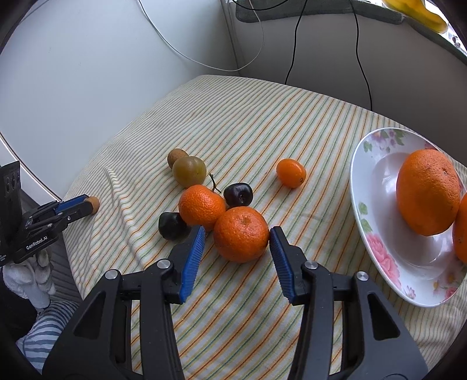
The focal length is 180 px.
To reach the floral plate seen at column 367, row 186, the tangerine would have to move horizontally in the image, toward the right.
the depth move for the tangerine to reach the brown fruit seen at column 175, row 155, relative to the camera, is farther
Compared with the green-yellow plum, the floral plate seen at column 367, row 186 sits to the right in the photo.
In image terms, the vertical direction the green-yellow plum must move to reach the tangerine is down.
the location of the green-yellow plum seen at column 189, row 171 relative to the kumquat seen at column 291, row 172, in camera left/right, up/down, forward/back: 90 millimeters to the left, 3 millimeters up and 19 millimeters forward
To reach the brown fruit seen at column 175, row 155, the kumquat would have to move horizontally in the image, toward the left.
